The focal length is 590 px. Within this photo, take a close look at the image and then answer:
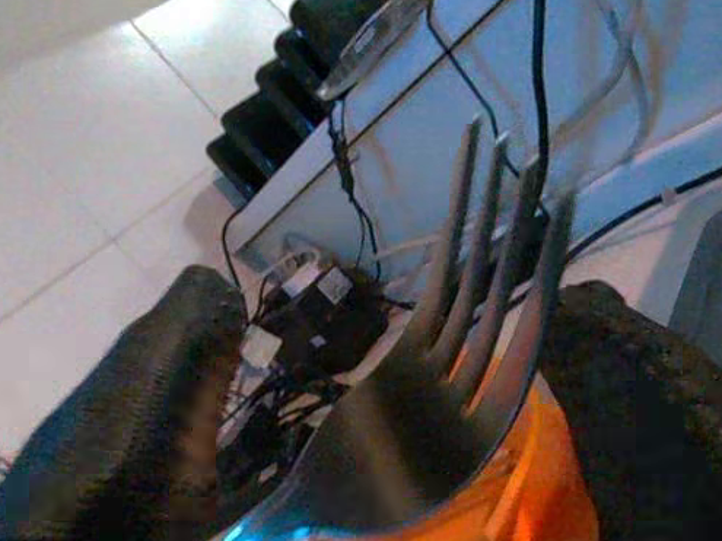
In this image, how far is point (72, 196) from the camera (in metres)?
0.799

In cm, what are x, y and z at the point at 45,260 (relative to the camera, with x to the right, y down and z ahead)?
(-41.4, -1.3, 76.1)

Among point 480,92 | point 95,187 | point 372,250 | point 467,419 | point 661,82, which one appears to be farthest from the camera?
point 95,187

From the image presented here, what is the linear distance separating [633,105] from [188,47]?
75.9 centimetres

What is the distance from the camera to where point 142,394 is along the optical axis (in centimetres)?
6.5

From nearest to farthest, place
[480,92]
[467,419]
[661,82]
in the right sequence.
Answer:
[467,419], [661,82], [480,92]

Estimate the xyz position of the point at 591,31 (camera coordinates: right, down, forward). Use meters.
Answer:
(0.156, -0.162, 0.394)

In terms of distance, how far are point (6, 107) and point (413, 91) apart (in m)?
0.600

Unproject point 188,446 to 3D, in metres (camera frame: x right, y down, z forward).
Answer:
(-0.020, 0.021, 0.068)

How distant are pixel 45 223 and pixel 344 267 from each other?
40.7 cm

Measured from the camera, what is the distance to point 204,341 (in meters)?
0.080

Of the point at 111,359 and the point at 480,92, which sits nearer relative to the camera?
the point at 111,359

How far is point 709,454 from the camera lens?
0.064 metres

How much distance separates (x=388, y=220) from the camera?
65.5 centimetres

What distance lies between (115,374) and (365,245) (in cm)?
64.6

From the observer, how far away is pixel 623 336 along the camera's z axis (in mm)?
80

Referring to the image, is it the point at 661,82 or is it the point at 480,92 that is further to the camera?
the point at 480,92

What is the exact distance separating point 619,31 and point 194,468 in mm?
413

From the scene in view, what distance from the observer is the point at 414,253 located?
2.172ft

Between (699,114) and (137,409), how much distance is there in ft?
1.460

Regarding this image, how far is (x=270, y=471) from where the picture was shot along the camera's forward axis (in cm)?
55.0

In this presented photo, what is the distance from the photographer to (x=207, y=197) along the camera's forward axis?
895mm

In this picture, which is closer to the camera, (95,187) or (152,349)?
(152,349)
